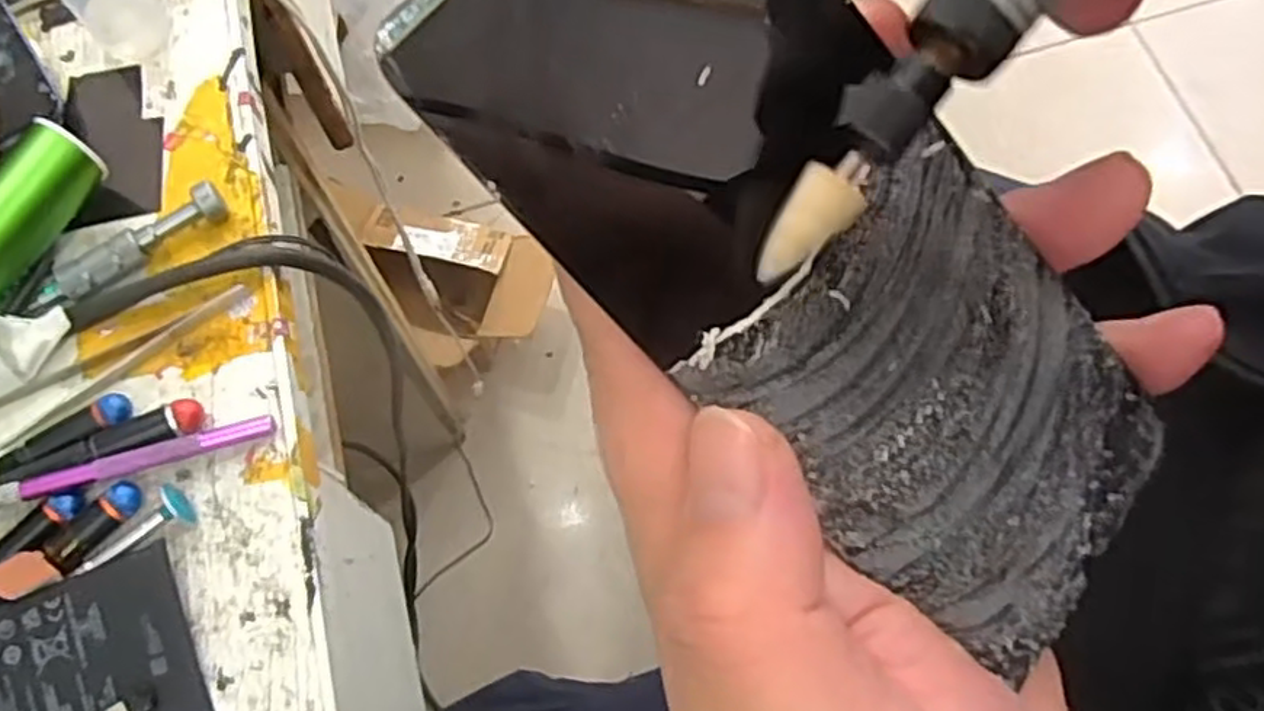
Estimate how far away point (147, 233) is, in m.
0.365
